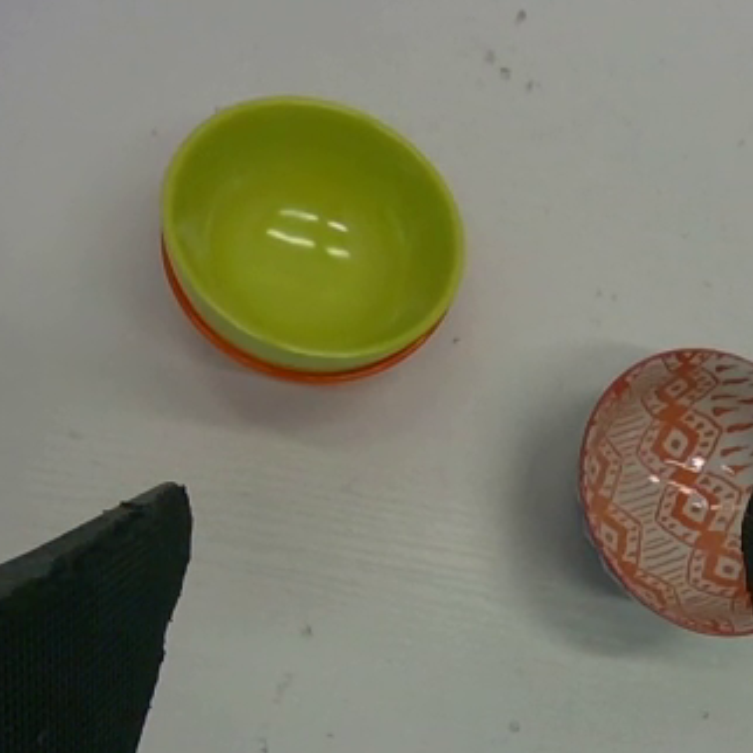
(1) Where does the orange-red patterned bowl at [695, 426] sit laterally compared with the fingertips?
Solution: 9.4 centimeters right.
(2) Does the end effector have to travel left to line up with the lime-green bowl at [312, 228]? Write 1 for yes and 0 for no.
Solution: 1
(3) If the end effector travels 10 centimeters straight along where it's pointed, does it stop short of the lime-green bowl at [312, 228]? Write 1 for yes and 0 for no.
Solution: 1
(4) Depth estimate for the orange-red patterned bowl at [695, 426], please.
Solution: 40.9 centimeters.
